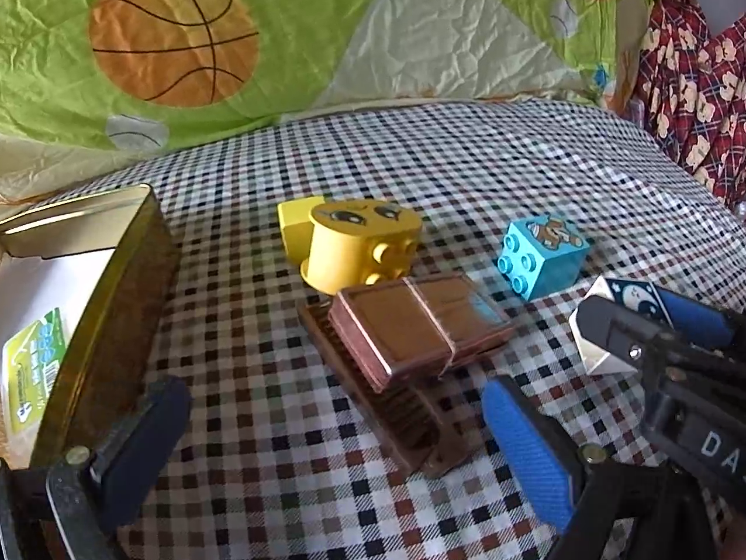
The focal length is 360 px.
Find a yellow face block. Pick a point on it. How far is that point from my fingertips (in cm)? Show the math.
Where the fingertips would meet: at (334, 369), depth ~ 13.1 cm
Yellow face block: at (363, 239), depth ~ 14.9 cm
Forward = object depth - fingertip depth = 14.9 - 13.1 = 1.8 cm
Right of the fingertips ~ 1.2 cm
Down from the fingertips ~ -5.0 cm
Distance = sqrt(forward**2 + right**2 + down**2) = sqrt(1.8**2 + 1.2**2 + (-5.0)**2) = 5.4 cm
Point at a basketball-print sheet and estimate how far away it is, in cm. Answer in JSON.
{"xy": [103, 62], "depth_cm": 22.9}
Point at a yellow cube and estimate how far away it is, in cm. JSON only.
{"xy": [292, 213], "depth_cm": 19.4}
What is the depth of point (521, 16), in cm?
30.7
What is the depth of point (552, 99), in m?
0.389
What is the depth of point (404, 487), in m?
0.113
